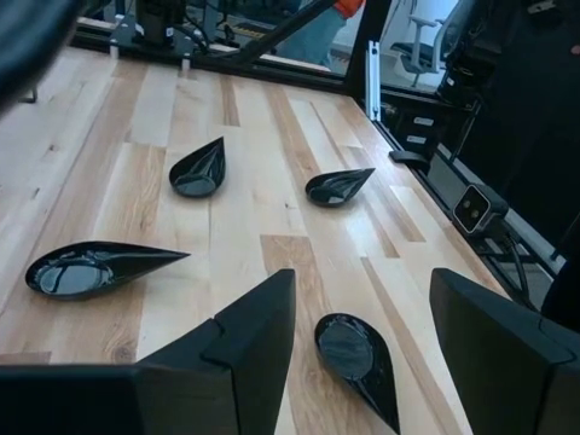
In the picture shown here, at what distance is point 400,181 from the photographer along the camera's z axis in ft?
1.668

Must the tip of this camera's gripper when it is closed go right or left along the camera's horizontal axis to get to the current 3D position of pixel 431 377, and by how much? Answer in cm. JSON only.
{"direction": "right", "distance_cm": 7.8}

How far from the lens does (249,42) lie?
0.703 meters

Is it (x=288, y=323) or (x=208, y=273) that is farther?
(x=208, y=273)

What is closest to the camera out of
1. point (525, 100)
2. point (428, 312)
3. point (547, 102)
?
point (428, 312)

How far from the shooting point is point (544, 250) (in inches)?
86.20

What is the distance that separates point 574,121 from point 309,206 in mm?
2310

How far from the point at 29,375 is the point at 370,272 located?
12.71 inches

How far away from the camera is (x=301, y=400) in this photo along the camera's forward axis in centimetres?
23.4

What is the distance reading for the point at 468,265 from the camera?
38.2cm

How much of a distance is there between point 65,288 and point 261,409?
0.753 ft

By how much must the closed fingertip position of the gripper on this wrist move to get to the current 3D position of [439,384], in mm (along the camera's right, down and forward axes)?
(82, 96, 151)

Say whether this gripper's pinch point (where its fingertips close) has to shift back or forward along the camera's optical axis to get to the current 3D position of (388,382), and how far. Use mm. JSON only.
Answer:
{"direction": "forward", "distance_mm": 132}

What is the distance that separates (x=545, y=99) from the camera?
2.216 metres

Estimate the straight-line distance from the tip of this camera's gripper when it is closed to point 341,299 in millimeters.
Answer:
209

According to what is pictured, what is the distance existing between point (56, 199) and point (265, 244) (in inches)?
6.92

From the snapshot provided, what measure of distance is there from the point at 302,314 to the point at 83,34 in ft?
2.029

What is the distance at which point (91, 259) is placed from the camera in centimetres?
27.7

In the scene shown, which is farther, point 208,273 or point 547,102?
point 547,102

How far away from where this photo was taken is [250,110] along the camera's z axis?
0.592m

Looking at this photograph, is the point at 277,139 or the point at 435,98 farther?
the point at 435,98

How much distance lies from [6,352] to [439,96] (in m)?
0.847

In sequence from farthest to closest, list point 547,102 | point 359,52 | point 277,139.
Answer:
point 547,102 → point 359,52 → point 277,139

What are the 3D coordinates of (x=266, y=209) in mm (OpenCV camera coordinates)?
(-22, -8, 392)

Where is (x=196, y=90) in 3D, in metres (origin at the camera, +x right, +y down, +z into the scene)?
(-0.140, -0.194, 0.613)

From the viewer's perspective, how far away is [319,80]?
750 mm

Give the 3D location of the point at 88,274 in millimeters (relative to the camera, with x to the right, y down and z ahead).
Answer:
(-131, 38, 269)
